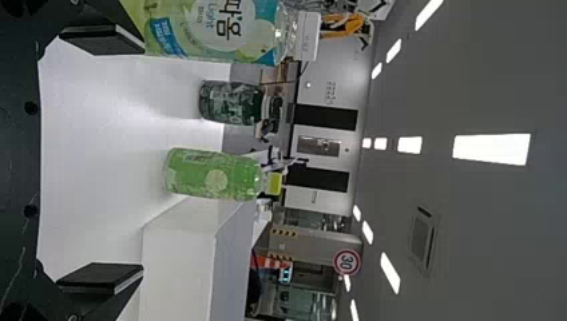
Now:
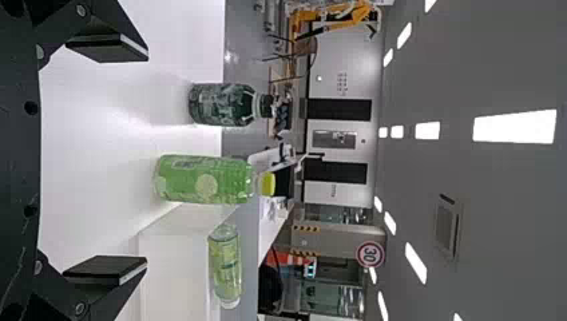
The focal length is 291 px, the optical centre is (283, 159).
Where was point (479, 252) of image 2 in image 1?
[451, 265]
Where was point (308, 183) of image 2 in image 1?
[289, 188]
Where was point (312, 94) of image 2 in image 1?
[300, 99]
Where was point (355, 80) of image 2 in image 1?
[343, 90]
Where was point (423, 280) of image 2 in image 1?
[396, 289]
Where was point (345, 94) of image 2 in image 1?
[333, 102]
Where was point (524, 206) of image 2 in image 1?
[496, 223]
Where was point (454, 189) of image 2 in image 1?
[431, 203]
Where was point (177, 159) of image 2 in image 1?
[187, 153]
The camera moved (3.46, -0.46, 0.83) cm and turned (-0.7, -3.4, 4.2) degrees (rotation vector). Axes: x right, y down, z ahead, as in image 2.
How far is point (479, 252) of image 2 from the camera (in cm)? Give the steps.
Same point in image 1: (451, 265)
Lens distortion: small
Without the rotation = (451, 265) rotated by (0.7, 3.4, -4.2) degrees = (482, 251)
Shift in x = 482 - 479 = 3 px, too small to triangulate
Depth by eye ≈ 310.8 cm
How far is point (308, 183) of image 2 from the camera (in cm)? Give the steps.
Same point in image 1: (289, 188)
Lens distortion: small
Without the rotation = (289, 188) rotated by (0.7, 3.4, -4.2) degrees = (308, 183)
Shift in x = 308 - 308 = 0 px, too small to triangulate
Depth by eye ≈ 779.4 cm
